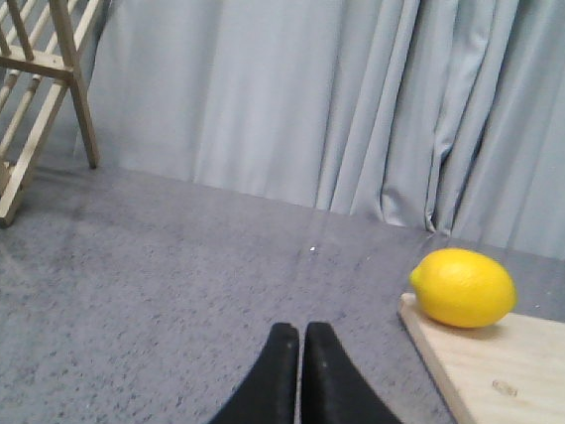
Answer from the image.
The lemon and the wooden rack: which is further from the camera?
The wooden rack.
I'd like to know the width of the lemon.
3.3 in.
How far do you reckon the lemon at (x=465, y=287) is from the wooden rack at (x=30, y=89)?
19.5 in.
